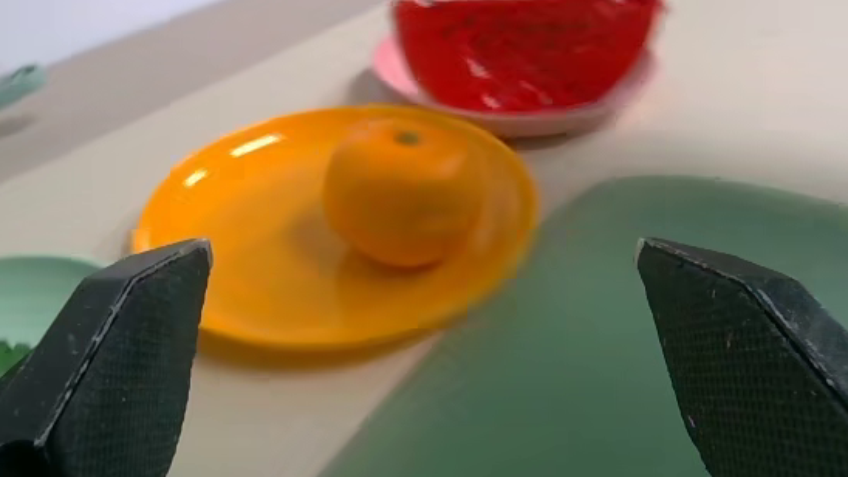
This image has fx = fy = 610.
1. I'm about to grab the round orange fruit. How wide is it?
7.2 cm.
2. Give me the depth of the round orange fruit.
26.6 cm.
